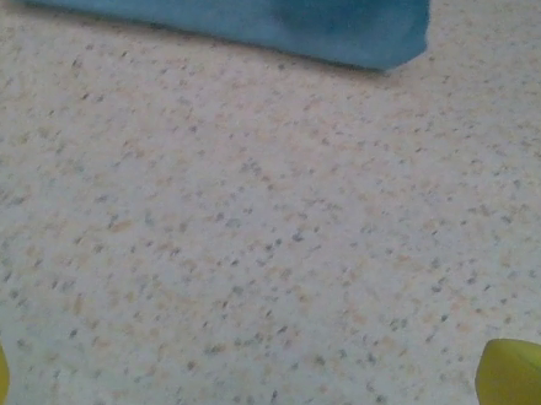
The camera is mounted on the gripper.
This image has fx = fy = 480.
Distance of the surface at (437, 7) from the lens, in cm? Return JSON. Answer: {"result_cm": 33.1}
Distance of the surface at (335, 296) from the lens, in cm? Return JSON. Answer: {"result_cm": 16.9}
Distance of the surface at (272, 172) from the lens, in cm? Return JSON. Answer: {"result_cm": 20.2}
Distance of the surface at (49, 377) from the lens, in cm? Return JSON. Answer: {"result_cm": 13.3}
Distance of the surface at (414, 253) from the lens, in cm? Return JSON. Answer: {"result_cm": 18.8}
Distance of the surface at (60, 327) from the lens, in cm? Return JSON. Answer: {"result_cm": 14.3}
